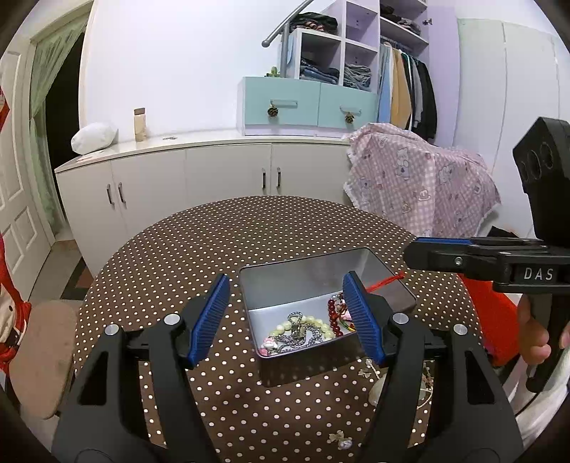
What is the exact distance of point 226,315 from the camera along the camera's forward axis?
21.7 cm

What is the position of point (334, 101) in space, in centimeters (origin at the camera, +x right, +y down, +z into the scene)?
(24.3, -60.7, 99.2)

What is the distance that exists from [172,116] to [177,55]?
1.317 feet

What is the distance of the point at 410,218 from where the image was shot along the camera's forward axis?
766 mm

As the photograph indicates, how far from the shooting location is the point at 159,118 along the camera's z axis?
107.0 cm

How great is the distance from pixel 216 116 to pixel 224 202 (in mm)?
981

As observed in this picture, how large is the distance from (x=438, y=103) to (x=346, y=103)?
0.708 metres

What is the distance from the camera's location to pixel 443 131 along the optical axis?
109.4 centimetres

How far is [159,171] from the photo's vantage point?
2.693 feet

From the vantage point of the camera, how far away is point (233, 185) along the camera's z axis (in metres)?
0.957

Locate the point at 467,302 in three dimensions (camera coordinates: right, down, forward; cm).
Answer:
(26.2, 12.0, 22.2)

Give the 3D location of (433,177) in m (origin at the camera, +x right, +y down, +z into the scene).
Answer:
(0.539, -0.158, 0.670)

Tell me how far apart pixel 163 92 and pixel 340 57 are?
3.364 feet

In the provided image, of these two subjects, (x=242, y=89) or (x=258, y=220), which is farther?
(x=242, y=89)

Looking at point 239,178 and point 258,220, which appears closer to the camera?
point 258,220

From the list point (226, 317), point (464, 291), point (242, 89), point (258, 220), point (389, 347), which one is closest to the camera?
point (389, 347)

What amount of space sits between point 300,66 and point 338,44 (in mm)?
278

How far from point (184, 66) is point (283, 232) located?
1.257m

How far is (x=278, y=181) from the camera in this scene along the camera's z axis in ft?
3.316

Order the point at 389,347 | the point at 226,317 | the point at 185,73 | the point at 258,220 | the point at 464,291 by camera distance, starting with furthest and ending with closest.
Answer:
the point at 185,73 > the point at 258,220 > the point at 464,291 > the point at 226,317 > the point at 389,347

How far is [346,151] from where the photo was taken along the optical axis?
3.406ft

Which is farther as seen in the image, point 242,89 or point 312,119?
point 312,119

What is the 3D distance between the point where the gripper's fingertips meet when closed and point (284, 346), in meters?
0.102

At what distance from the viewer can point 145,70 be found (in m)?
0.889

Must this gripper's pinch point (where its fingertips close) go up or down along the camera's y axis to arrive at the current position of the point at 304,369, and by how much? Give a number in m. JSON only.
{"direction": "down", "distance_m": 0.083}

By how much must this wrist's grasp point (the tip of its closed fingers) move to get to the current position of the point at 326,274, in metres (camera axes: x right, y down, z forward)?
(0.043, 0.023, 0.099)

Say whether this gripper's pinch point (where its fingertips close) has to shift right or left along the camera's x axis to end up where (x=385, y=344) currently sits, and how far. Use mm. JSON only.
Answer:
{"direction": "right", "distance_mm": 35}
